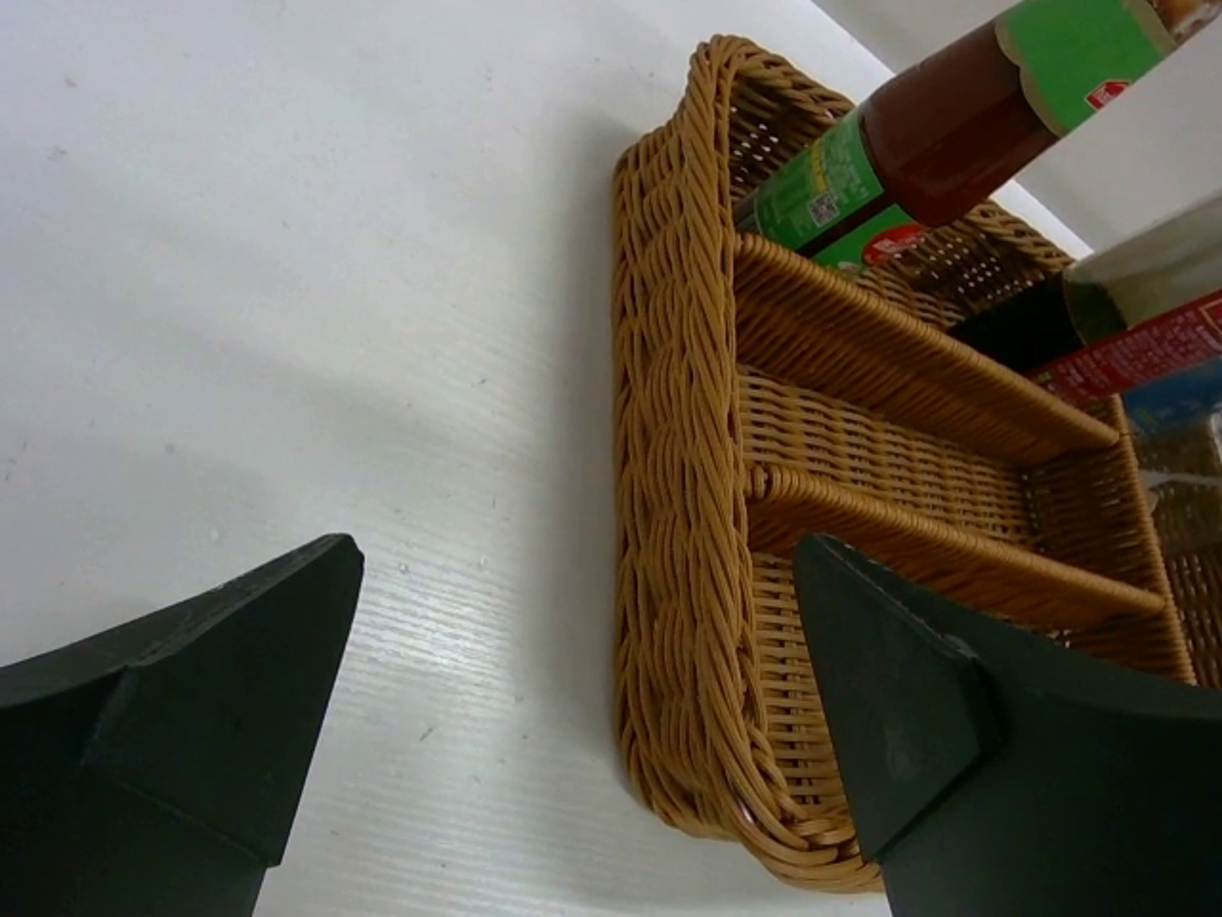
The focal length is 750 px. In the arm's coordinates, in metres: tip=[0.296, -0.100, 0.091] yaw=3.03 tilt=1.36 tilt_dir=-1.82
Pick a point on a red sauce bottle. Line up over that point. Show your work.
Red sauce bottle: pixel (951, 125)
Spot straight below the gripper: (423, 629)
Gap right in the picture: about 0.108 m
Gap up in the picture: about 0.148 m
Picture right, in the arm's axes = (cos(yaw), sin(yaw)) = (cos(3.03), sin(3.03)) = (-0.994, 0.111)
Picture up, in the arm's axes = (-sin(yaw), cos(yaw)) = (-0.111, -0.994)
Move = gap right * picture right + gap up * picture up = 0.108 * (-0.994, 0.111) + 0.148 * (-0.111, -0.994) = (-0.124, -0.135) m
New position = tip + move = (0.296, -0.100) + (-0.124, -0.135) = (0.172, -0.235) m
Length of the move = sqrt((-0.124)^2 + (-0.135)^2) = 0.183 m
Lined up already (within 0.02 m)? 0.183 >= 0.02, so no
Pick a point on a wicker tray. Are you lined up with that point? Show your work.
Wicker tray: pixel (795, 400)
Spot straight below the gripper: (423, 629)
Gap right in the picture: about 0.147 m
Gap up in the picture: about 0.113 m
Picture right, in the arm's axes = (cos(yaw), sin(yaw)) = (cos(3.03), sin(3.03)) = (-0.994, 0.111)
Picture up, in the arm's axes = (-sin(yaw), cos(yaw)) = (-0.111, -0.994)
Move = gap right * picture right + gap up * picture up = 0.147 * (-0.994, 0.111) + 0.113 * (-0.111, -0.994) = (-0.159, -0.096) m
New position = tip + move = (0.296, -0.100) + (-0.159, -0.096) = (0.137, -0.196) m
Length of the move = sqrt((-0.159)^2 + (-0.096)^2) = 0.186 m
Lined up (within 0.02 m)? 0.186 >= 0.02, so no
